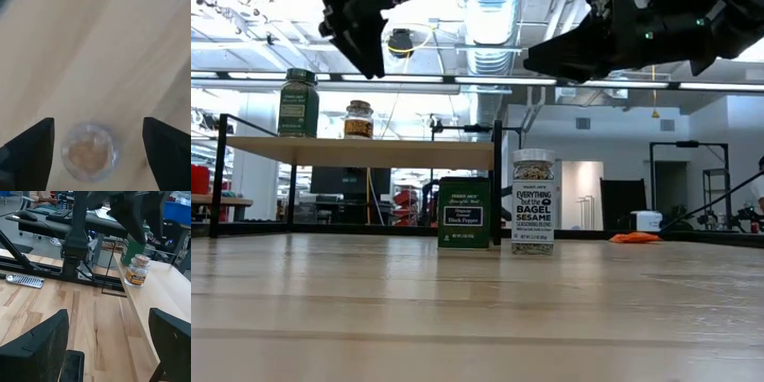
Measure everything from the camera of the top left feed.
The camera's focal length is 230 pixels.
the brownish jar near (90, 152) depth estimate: 19.9 cm
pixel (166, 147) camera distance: 8.6 cm
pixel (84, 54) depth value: 21.9 cm
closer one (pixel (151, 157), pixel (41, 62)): Pixel (151, 157)
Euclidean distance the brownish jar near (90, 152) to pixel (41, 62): 10.1 cm
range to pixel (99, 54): 21.6 cm
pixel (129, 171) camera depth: 33.3 cm
